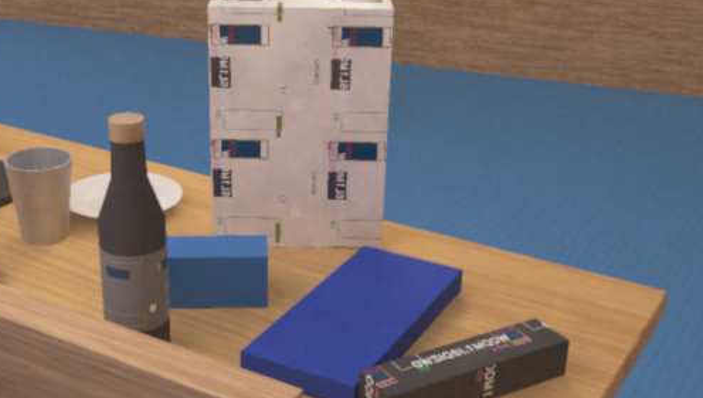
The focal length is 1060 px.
I need to know which of the cup at pixel [41, 193] and the box at pixel [353, 323] is farther from the camera.
It's the cup.
Tell me how far into the scene the bottle at pixel [133, 237] sits, measured from the camera. In millimetres, please.
904 mm or so.
Looking at this photo, what's the depth of the block at pixel [217, 271] (millimetres)?
1049 mm or so.
the spot at [398, 206] further from lens than the spot at [231, 285]
Return a boolean.
True
What is the distance between the camera and the spot at [90, 278] (millimetres)?
That's 1114 mm.
From where this photo was taken, how far away is the spot at [296, 213] (millimetres)?
The spot at [296, 213] sits about 1184 mm away.
Which is farther away in this picture, the spot at [257, 145] or the spot at [457, 361]?
The spot at [257, 145] is the farther one.
Give the depth of the spot at [518, 381] relative to the camera. In millimetres, please.
The camera is 946 mm from the spot at [518, 381].
